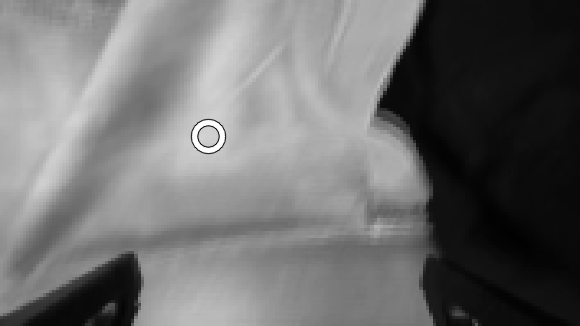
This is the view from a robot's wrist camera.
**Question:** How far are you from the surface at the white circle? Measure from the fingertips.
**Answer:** 134 mm

